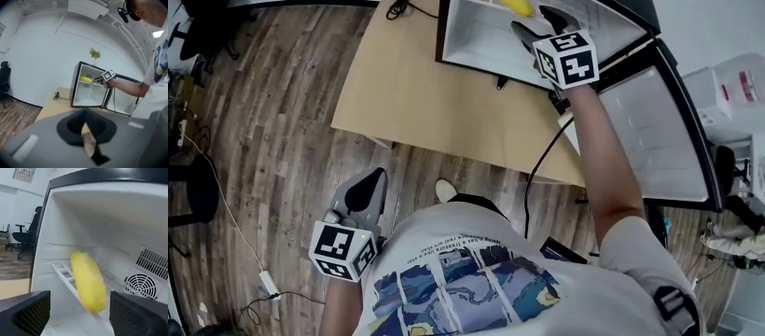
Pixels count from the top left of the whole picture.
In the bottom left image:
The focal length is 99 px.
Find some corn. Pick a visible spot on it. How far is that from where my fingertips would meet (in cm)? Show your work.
Where the fingertips would meet: pixel (72, 289), depth ≈ 10.7 cm
Corn: pixel (87, 279), depth ≈ 13.5 cm
Ahead = object depth - fingertip depth = 13.5 - 10.7 = 2.8 cm
Right of the fingertips ≈ 2.0 cm
Down from the fingertips ≈ -0.1 cm
Distance = sqrt(ahead^2 + right^2 + down^2) = sqrt(2.8^2 + 2.0^2 + (-0.1)^2) = 3.4 cm
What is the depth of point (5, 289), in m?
0.407
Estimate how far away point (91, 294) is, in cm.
13.3
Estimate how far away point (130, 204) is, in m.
0.087
